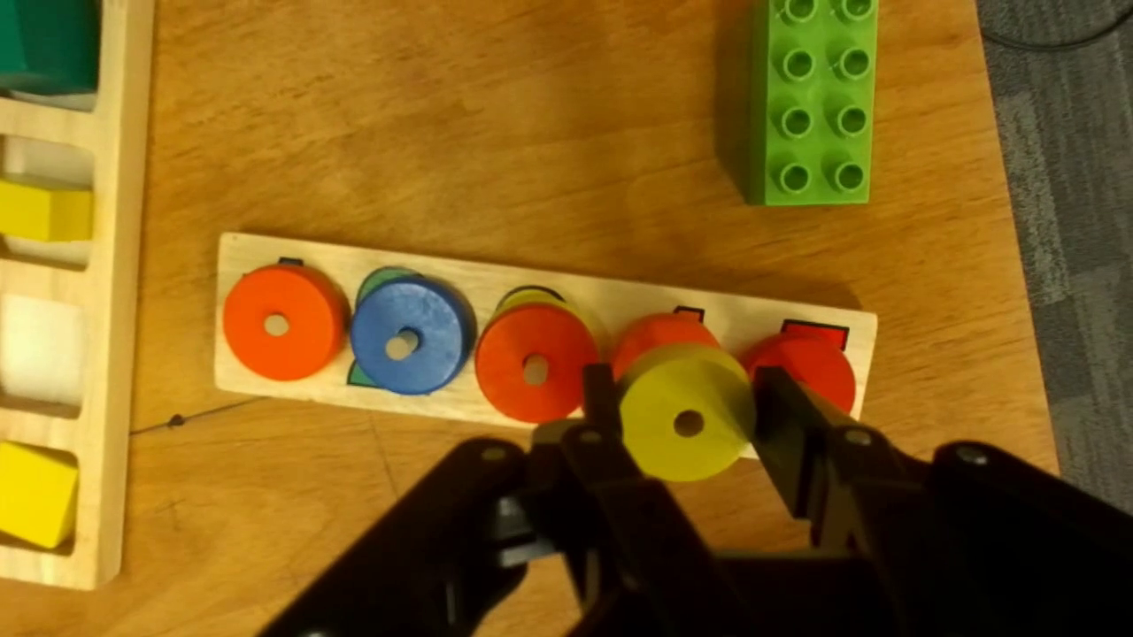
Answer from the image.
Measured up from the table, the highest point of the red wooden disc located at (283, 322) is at 1.8 cm.
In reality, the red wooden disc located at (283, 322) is 3.8 cm wide.
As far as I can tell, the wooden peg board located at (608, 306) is 21.9 cm from the camera.
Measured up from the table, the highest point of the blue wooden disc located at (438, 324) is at 1.7 cm.
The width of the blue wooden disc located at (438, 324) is 3.9 cm.
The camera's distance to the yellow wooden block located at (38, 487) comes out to 22.6 cm.
